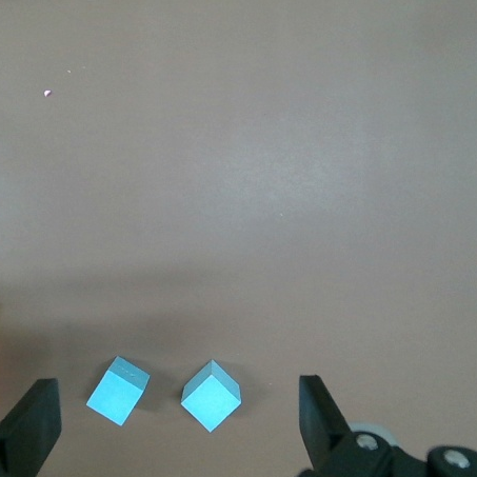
Is the light blue cube at (x=122, y=386) too wide to go between the gripper's fingers at their full opening of 8 cm? no
Which side of the image should the light blue cube at (x=122, y=386) move toward to become horizontally centred? right
